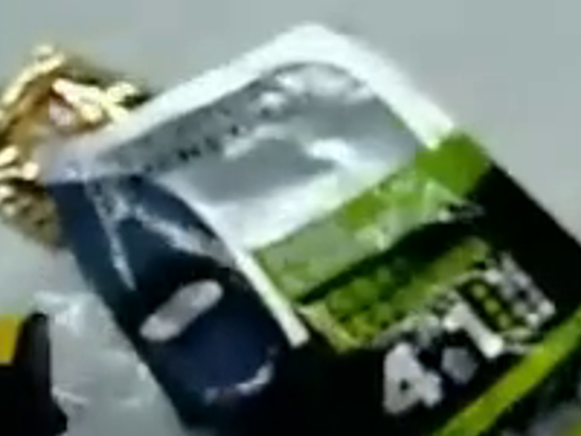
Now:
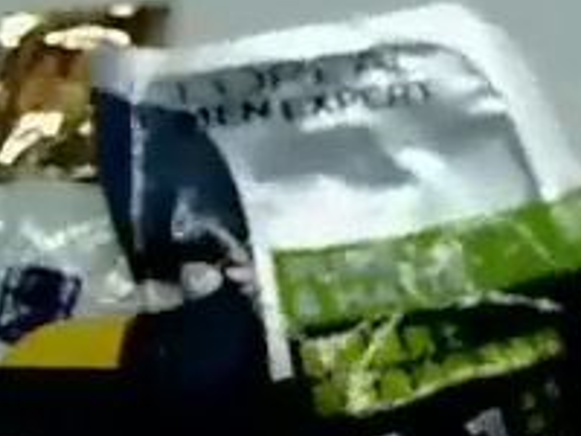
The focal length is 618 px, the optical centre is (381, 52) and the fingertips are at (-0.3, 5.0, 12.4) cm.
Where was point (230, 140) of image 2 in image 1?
[178, 181]
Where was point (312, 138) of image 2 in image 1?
[240, 159]
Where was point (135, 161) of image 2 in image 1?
[103, 221]
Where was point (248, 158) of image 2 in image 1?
[197, 190]
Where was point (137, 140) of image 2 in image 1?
[99, 205]
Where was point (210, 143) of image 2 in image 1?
[162, 189]
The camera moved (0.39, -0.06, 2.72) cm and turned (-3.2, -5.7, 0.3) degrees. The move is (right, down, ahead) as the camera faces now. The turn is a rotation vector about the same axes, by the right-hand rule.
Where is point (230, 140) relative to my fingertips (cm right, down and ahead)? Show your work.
Match in image 1: (178, 181)
Lens distortion: too large to triangulate
Depth by eye ~ 14.2 cm
Right of the camera ~ -3.6 cm
Down from the camera ~ 2.1 cm
From the fingertips = (right, down, depth) - fingertips = (-3.6, 2.1, 14.2) - (-0.3, 5.0, 12.4) = (-3.3, -2.9, 1.8) cm
Would the fingertips close on that exact spot? no
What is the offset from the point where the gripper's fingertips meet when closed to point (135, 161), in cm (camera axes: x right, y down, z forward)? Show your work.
Match in image 1: (103, 221)
Lens distortion: too large to triangulate
Depth by eye ~ 13.9 cm
Right of the camera ~ -6.0 cm
Down from the camera ~ 2.6 cm
From the fingertips = (right, down, depth) - fingertips = (-6.0, 2.6, 13.9) - (-0.3, 5.0, 12.4) = (-5.7, -2.4, 1.5) cm
Would the fingertips close on that exact spot? no
